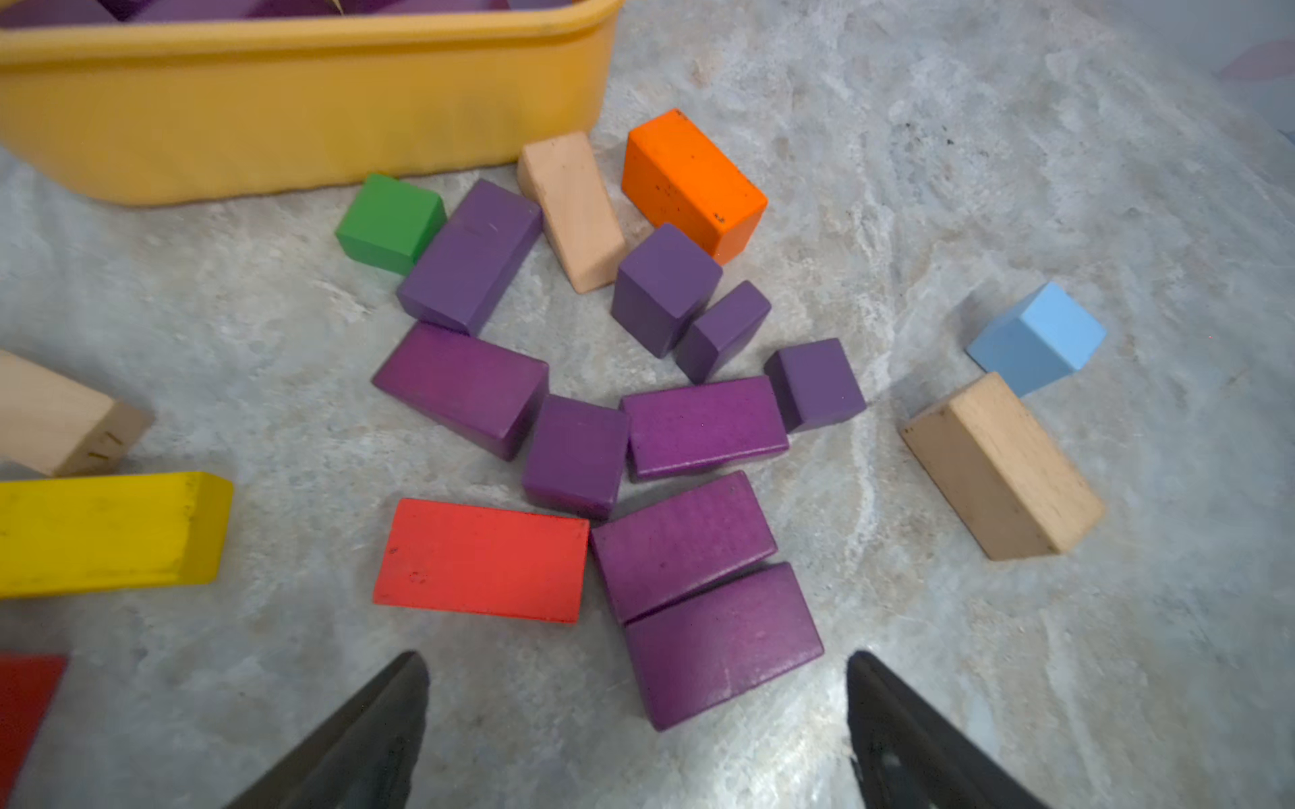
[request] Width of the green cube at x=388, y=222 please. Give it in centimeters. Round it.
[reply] 3 centimeters
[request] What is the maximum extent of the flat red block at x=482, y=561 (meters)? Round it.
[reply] 0.06 meters
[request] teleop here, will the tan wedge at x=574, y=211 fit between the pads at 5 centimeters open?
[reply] Yes
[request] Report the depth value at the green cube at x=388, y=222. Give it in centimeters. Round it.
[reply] 19 centimeters
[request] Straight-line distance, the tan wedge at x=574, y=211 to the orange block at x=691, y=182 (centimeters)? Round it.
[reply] 5 centimeters
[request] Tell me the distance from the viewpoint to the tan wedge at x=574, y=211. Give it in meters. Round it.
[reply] 0.20 meters
